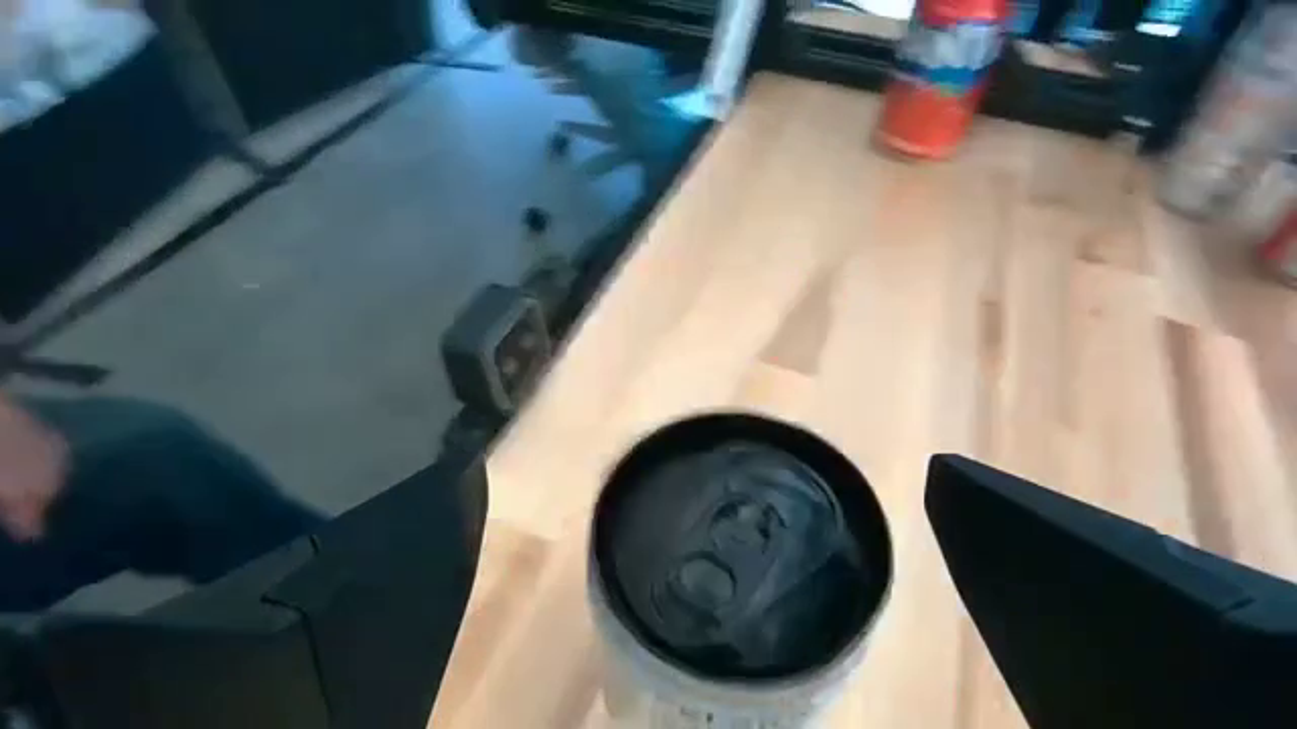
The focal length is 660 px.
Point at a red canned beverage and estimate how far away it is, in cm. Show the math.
Position in the image: (947, 51)
Endpoints: (896, 53), (984, 88)
Size in the image = √((984 - 896)² + (88 - 53)²) = 95 px
Real size ≈ 6.7 cm
Depth = focal length × real size / size in the image = 660 × 6.7 / 95 = 46.5 cm
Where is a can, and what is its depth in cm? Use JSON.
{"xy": [1237, 130], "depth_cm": 42.1}
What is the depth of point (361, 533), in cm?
7.4
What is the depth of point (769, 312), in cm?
38.8
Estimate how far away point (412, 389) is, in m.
0.365
